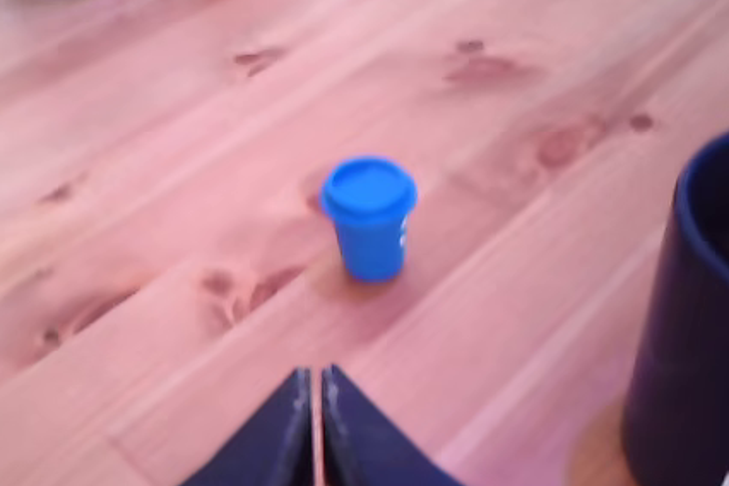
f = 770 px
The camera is 22.4 cm above the tabletop.
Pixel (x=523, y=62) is 0.0 cm above the tabletop.
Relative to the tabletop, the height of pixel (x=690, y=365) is 6.3 cm.
